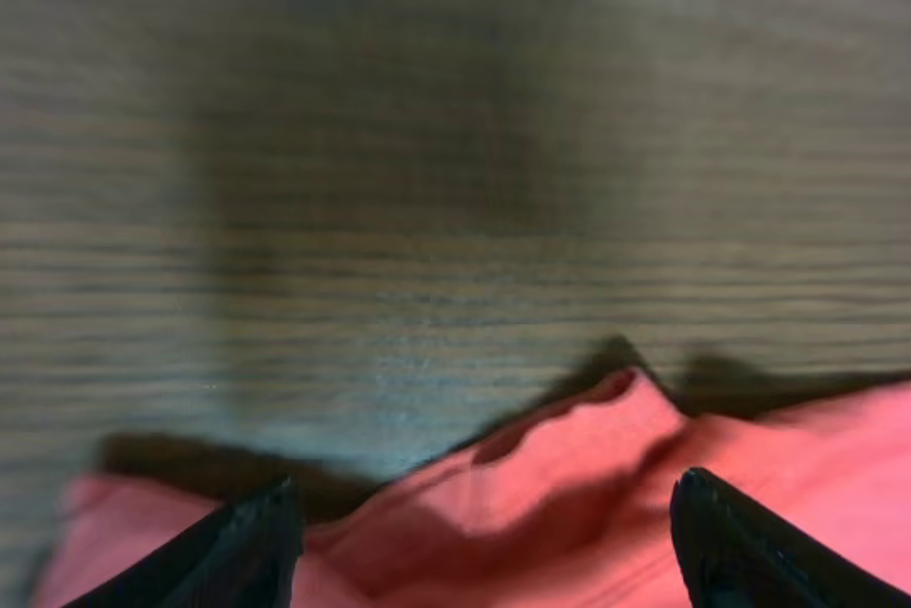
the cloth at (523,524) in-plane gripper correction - 1.1 centimetres right; 5.1 centimetres down
